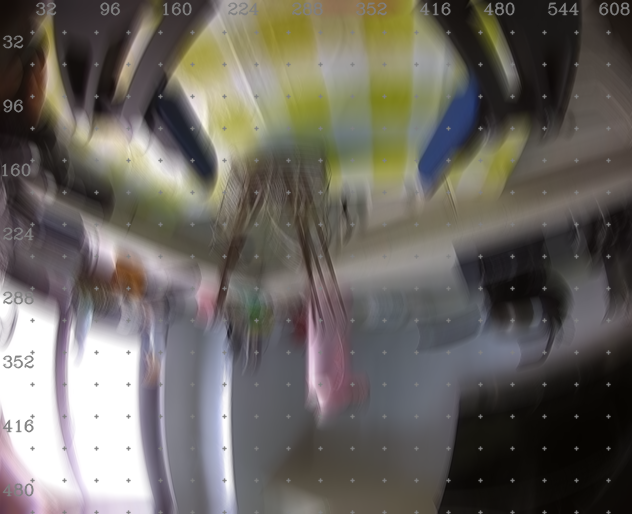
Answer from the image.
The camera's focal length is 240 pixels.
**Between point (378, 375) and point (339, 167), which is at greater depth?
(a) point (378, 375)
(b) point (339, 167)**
(a)

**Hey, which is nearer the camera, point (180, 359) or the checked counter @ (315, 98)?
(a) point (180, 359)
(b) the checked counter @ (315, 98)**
(b)

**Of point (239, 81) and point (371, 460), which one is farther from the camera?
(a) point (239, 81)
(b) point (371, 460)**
(b)

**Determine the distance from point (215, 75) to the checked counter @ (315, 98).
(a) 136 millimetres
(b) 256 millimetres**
(a)

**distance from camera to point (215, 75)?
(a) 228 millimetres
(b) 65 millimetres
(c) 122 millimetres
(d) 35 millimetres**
(a)

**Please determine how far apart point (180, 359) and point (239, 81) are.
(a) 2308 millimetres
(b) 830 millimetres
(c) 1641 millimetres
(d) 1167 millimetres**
(d)

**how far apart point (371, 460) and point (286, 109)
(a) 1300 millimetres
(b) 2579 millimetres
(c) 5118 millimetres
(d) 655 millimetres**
(a)

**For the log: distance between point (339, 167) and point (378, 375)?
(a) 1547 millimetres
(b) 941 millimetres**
(b)

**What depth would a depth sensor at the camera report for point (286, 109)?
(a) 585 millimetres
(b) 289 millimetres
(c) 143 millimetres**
(b)

